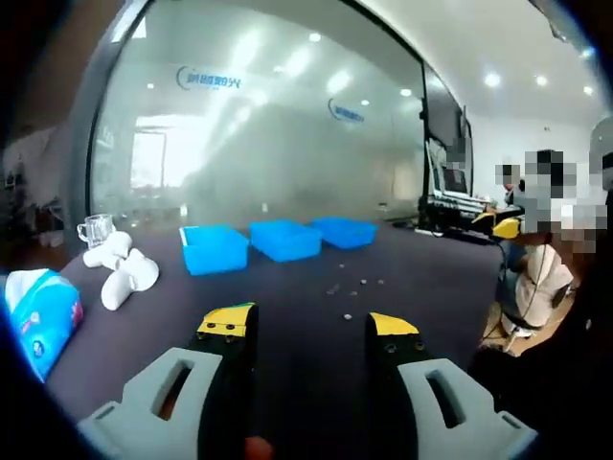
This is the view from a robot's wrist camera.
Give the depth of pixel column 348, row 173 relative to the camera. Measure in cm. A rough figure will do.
93cm
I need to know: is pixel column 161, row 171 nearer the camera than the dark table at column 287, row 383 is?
No
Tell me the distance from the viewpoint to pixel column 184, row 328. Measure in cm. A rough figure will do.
17cm
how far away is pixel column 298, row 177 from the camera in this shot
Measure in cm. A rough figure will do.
78cm
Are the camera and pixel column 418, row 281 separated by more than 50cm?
No
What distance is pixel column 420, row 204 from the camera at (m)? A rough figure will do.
0.81m
